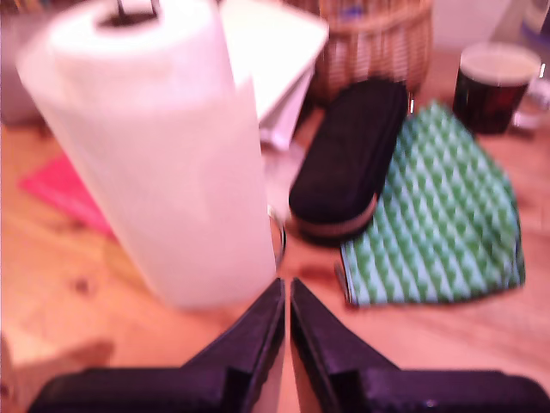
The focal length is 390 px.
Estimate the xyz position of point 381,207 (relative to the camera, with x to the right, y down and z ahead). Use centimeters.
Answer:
(9.8, -0.1, 37.7)

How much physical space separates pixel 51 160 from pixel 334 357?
1.735 feet

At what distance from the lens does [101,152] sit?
199 millimetres

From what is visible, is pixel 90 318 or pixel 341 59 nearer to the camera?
pixel 90 318

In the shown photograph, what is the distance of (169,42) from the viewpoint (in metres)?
0.195

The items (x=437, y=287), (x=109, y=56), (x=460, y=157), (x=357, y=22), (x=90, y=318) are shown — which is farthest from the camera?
(x=357, y=22)

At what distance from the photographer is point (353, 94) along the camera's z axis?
44.8 centimetres

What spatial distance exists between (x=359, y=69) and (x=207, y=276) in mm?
322

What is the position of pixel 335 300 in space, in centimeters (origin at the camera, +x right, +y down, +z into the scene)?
(4.6, 7.8, 32.9)

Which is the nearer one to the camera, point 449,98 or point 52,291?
point 52,291

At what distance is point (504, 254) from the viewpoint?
0.294 m

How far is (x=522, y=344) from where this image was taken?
0.292 m

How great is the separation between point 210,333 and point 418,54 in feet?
1.327

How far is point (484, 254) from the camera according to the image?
30.8 cm

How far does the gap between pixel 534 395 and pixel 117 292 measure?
1.158 ft

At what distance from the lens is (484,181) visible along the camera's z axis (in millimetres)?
349

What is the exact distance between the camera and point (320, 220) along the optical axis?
1.100 ft

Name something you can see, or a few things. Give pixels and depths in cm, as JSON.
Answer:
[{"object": "black oval case", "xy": [348, 163], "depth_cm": 36.0}, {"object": "dark mug", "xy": [498, 86], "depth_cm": 41.4}]
